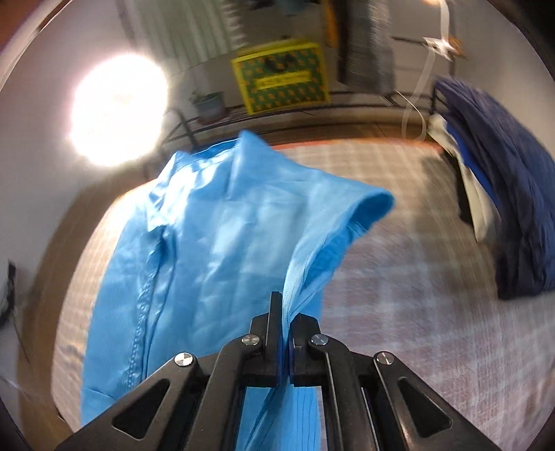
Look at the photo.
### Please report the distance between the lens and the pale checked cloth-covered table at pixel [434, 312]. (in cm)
Approx. 16.2 cm.

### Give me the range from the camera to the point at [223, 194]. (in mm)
Approx. 320 mm.

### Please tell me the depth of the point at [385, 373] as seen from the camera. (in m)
Approx. 0.055 m.

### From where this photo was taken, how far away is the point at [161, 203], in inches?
Approx. 14.2 in.

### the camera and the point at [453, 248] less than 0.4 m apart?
Yep.

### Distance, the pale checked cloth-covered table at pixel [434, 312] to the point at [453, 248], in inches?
Approx. 3.5 in.

